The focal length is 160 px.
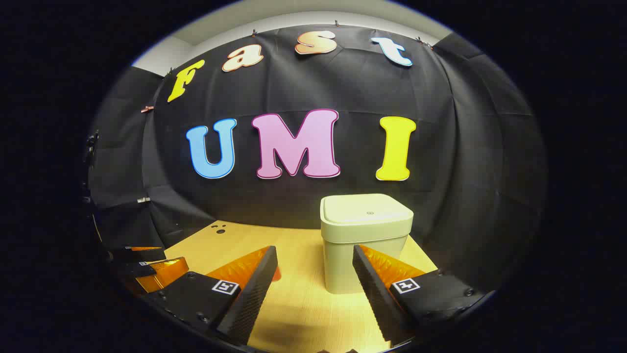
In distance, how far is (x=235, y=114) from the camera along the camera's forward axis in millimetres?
568

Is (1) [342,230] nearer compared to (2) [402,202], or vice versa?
(1) [342,230]

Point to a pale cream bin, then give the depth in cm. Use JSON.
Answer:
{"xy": [341, 260], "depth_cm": 29.3}

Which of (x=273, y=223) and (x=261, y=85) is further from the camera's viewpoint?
(x=273, y=223)

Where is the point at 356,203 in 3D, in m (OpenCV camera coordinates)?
(0.109, 0.062, 0.383)

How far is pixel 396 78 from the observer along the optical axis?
1.500 feet

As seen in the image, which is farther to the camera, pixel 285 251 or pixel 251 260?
pixel 285 251

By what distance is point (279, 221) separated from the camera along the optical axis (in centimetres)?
79.3

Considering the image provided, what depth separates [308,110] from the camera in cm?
55.4

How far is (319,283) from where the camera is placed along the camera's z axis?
1.277 feet

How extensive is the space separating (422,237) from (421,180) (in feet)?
1.308

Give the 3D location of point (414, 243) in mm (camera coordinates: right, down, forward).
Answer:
(426, 296, 508)

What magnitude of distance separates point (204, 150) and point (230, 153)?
5.87 inches

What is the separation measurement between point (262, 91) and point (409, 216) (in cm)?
70.6

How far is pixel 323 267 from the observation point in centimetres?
46.5

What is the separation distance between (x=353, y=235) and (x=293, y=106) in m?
0.553

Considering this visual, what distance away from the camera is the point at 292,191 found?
68.8 cm

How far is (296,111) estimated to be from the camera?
0.558 metres
